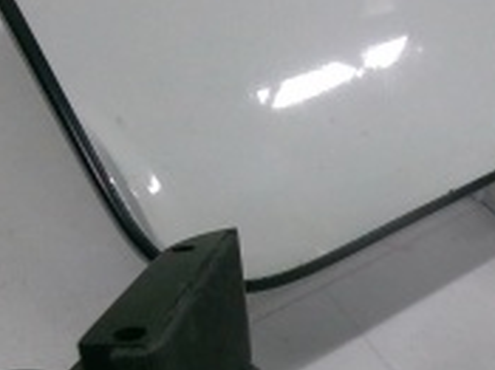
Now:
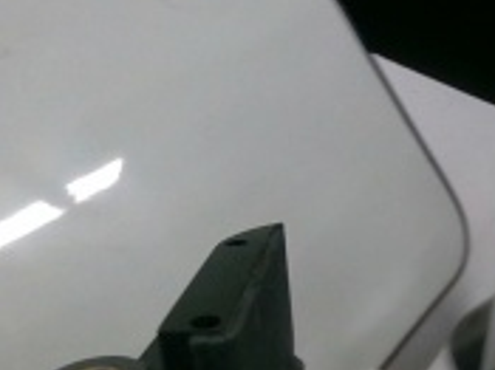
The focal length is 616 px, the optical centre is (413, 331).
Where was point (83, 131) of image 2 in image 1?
out of view
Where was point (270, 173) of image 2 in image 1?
out of view
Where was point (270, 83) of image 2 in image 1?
out of view
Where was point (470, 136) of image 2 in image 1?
out of view
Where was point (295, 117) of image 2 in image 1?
out of view
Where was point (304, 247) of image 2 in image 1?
out of view
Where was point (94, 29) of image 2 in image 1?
out of view
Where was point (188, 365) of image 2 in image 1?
on the gripper
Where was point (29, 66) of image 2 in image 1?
out of view
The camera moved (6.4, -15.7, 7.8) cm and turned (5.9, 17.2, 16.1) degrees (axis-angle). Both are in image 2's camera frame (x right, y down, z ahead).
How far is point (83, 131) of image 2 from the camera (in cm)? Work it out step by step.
Same point in image 1: out of view, so can't triangulate
Depth ≈ 17.5 cm
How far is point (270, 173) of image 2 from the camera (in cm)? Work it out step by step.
Same point in image 1: out of view, so can't triangulate
Depth ≈ 21.9 cm
